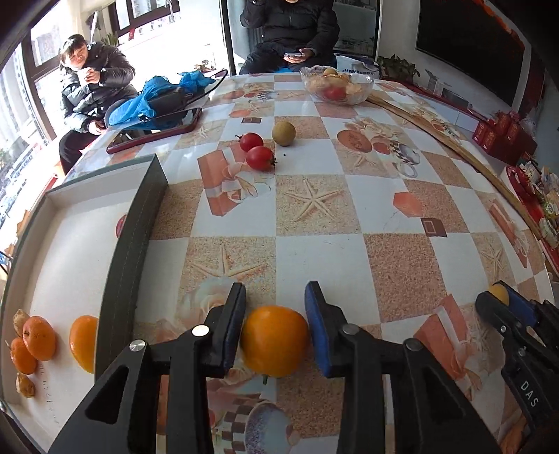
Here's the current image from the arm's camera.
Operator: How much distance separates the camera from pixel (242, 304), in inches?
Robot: 4.2 inches
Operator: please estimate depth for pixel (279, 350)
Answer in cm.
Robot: 8.1 centimeters
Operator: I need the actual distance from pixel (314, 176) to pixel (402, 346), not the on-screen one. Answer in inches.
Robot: 6.1 inches
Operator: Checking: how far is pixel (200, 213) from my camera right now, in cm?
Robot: 16.4 centimeters
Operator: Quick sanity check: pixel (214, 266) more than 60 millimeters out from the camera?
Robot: Yes
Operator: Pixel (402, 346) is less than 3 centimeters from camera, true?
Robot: No
